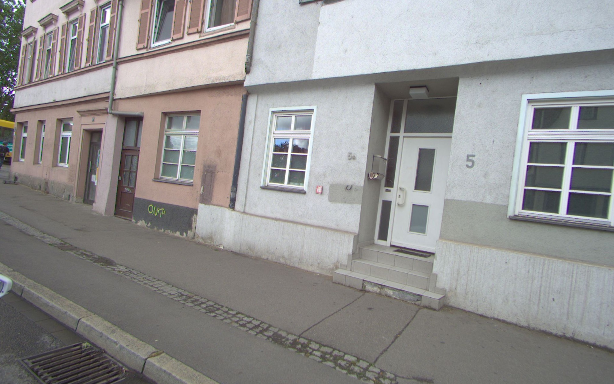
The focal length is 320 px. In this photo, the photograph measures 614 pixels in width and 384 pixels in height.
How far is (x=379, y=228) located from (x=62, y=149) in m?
13.3

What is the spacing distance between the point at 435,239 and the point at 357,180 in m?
1.79

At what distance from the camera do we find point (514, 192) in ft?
14.6

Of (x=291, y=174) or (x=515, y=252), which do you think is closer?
(x=515, y=252)

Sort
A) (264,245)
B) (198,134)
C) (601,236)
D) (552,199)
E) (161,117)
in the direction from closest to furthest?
(601,236) < (552,199) < (264,245) < (198,134) < (161,117)

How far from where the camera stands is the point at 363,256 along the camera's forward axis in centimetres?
568

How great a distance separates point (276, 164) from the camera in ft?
23.2

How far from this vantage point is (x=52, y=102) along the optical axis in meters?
12.8

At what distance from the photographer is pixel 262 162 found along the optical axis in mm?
6924

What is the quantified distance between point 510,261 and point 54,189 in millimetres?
14900

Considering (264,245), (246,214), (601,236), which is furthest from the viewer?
(246,214)

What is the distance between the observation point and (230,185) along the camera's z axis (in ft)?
23.8

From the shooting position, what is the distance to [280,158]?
7121 mm

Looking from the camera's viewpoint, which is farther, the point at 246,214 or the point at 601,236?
the point at 246,214

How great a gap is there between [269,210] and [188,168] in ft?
9.87

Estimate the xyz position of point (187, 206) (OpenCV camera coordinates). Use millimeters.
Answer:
(-3045, 138, 7945)

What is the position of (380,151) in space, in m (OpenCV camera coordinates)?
(1.40, -0.91, 6.14)

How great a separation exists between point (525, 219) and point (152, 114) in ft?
29.7

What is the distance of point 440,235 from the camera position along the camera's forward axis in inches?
227

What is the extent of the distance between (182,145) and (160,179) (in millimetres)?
1165

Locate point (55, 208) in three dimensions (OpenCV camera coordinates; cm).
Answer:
(-788, 24, 985)

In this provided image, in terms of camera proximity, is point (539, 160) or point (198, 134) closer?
point (539, 160)

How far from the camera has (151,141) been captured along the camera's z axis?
348 inches
